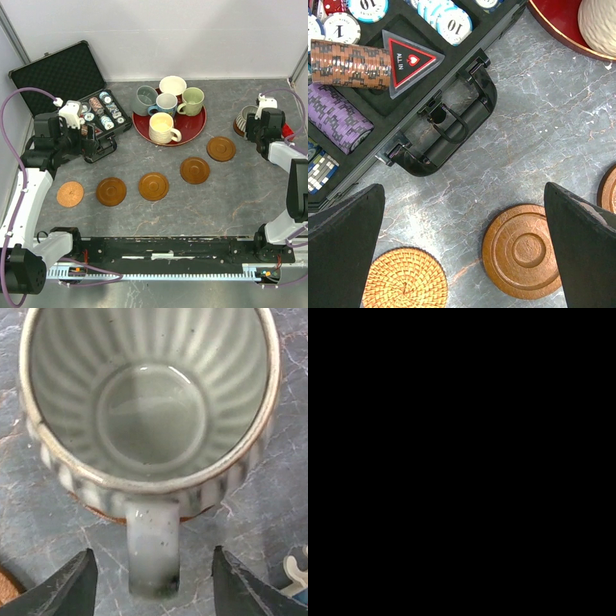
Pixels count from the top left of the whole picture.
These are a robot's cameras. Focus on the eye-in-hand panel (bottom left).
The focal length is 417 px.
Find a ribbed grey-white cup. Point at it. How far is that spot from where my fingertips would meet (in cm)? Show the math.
Where the fingertips would meet: at (154, 559), depth ≈ 15.0 cm
Ribbed grey-white cup: at (150, 386), depth ≈ 20.5 cm
Ahead = object depth - fingertip depth = 20.5 - 15.0 = 5.5 cm
Right of the fingertips ≈ -0.2 cm
Down from the fingertips ≈ -7.9 cm
Total distance = √(ahead² + right² + down²) = √(5.5² + (-0.2)² + (-7.9)²) = 9.6 cm
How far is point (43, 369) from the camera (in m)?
0.14
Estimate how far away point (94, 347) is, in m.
0.18
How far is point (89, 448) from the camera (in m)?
0.19
